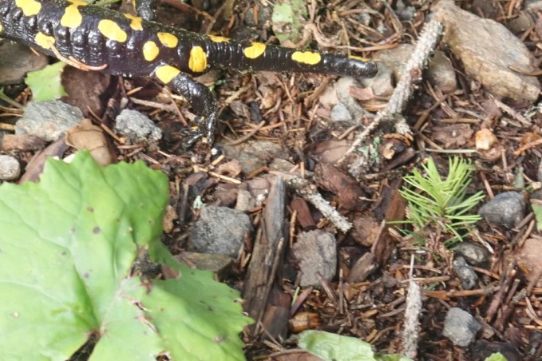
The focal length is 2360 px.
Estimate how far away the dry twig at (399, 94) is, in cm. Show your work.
Opposite edges: (442, 23), (348, 172)
Real size ≈ 6.6 cm
Size in the image = √((442 - 348)² + (172 - 23)²) = 176 px
Depth = focal length · real size / size in the image = 2360 · 6.6 / 176 = 88.5 cm
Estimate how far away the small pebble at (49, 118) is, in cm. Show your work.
Opposite edges: (23, 108), (80, 122)
Real size ≈ 2.1 cm
Size in the image = √((80 - 23)² + (122 - 108)²) = 59 px
Depth = focal length · real size / size in the image = 2360 · 2.1 / 59 = 84.0 cm
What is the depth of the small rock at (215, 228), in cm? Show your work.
Opposite edges: (192, 224), (247, 238)
Real size ≈ 2.0 cm
Size in the image = √((247 - 192)² + (238 - 224)²) = 57 px
Depth = focal length · real size / size in the image = 2360 · 2.0 / 57 = 82.8 cm
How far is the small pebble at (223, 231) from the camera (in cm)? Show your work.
Opposite edges: (191, 226), (248, 236)
Real size ≈ 2.1 cm
Size in the image = √((248 - 191)² + (236 - 226)²) = 58 px
Depth = focal length · real size / size in the image = 2360 · 2.1 / 58 = 85.4 cm
